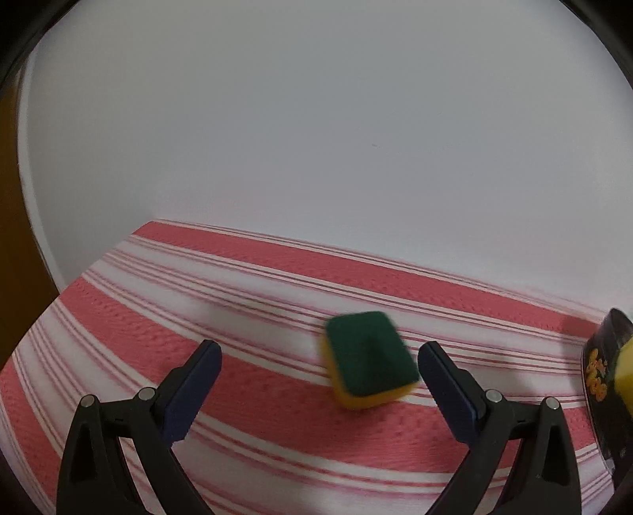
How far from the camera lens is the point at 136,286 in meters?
0.201

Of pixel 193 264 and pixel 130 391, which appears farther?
pixel 193 264

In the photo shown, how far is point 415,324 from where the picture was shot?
0.631 ft

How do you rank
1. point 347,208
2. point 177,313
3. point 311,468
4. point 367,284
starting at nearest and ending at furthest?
point 311,468 → point 177,313 → point 367,284 → point 347,208

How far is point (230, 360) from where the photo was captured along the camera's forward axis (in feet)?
0.502

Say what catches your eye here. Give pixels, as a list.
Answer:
- held sponge (625, 369)
- green-topped sponge (369, 356)
- tin (601, 356)

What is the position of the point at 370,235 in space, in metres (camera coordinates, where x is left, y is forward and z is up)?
(-0.067, 0.305, 0.042)

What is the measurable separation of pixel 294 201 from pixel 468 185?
0.714 feet

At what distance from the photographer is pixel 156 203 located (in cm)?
36.1

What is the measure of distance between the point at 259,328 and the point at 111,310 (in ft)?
0.500

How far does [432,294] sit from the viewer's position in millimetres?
229

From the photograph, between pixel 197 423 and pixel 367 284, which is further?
pixel 367 284

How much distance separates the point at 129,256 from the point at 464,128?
0.424m

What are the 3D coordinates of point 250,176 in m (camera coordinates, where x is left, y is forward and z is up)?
(0.089, 0.298, 0.122)

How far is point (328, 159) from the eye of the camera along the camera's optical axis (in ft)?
0.863

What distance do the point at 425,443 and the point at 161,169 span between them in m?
0.470

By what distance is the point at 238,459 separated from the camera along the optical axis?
97mm

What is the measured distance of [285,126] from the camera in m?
0.250
